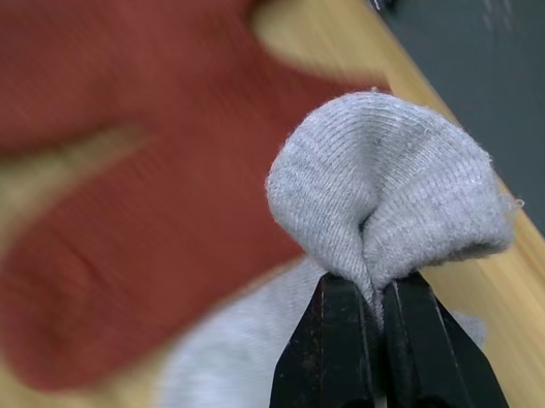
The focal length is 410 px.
The distance of the light grey sock at (x=385, y=189) from the red sock at (x=171, y=230) is about 0.10 metres.
The light grey sock at (x=385, y=189) appears at a camera distance of 0.09 metres.
Measured across, the light grey sock at (x=385, y=189) comes to 0.04 metres.
